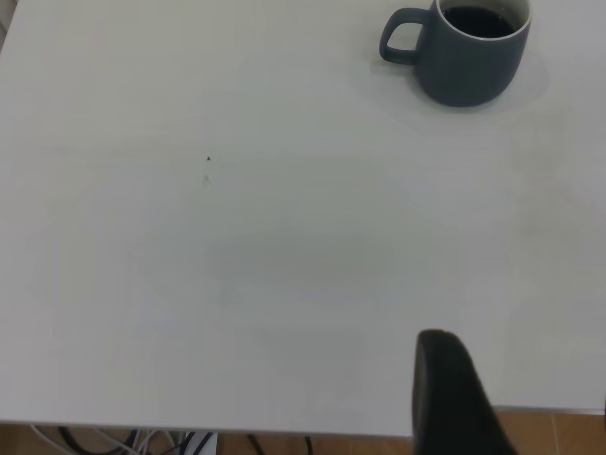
**What distance is there between the surface at x=147, y=92 and the surface at x=283, y=310? (Unit: millimetres)**
256 millimeters

**How far is the surface at x=536, y=185 from me, looking through this camera? (Unit: millimetres)**
536 millimeters

**Hey, which is nearer the camera, the surface at x=295, y=421 or the surface at x=147, y=92?**
the surface at x=295, y=421

**how far away is the surface at x=285, y=145 from the camera in this shot
(Unit: millimetres)**
559 millimeters

**Now find how far the surface at x=285, y=145 is from the surface at x=107, y=367. (Unit: millimetres)**
243 millimeters

**does the surface at x=381, y=84 sit closer to the lens than the surface at x=107, y=367 does**
no

